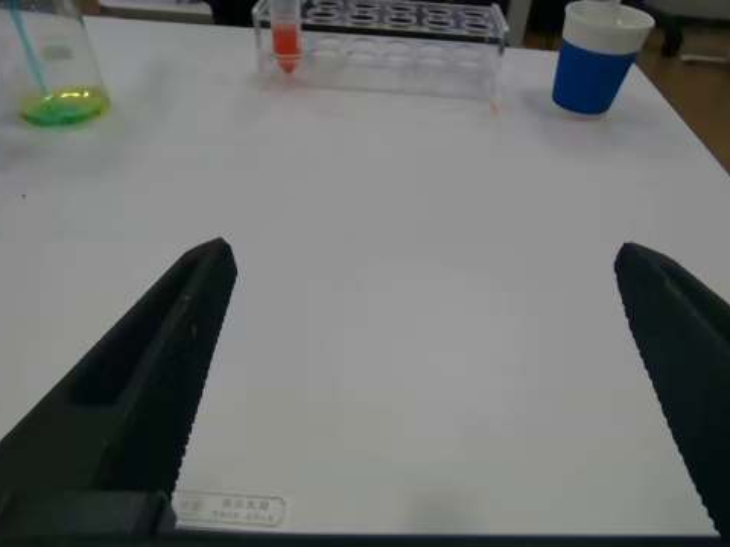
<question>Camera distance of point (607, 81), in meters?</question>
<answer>Point (607, 81) sits about 0.452 meters away.</answer>
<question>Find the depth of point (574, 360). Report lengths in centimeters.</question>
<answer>27.1 centimeters from the camera.</answer>
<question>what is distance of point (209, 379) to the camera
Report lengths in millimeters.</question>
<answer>It's about 257 millimeters away.</answer>
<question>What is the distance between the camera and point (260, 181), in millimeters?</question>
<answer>Approximately 390 millimeters.</answer>
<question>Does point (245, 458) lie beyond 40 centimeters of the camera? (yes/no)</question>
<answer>No</answer>
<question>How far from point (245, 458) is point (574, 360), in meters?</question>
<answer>0.181 meters or so.</answer>
